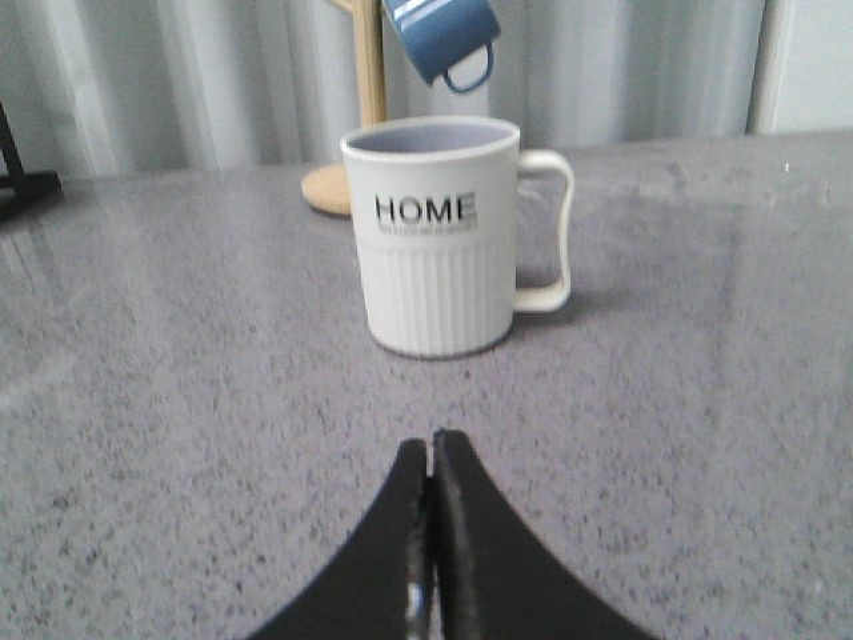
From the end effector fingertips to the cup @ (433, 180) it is 6.4in.
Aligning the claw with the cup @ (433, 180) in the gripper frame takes 0.1in right and 1.0in up.
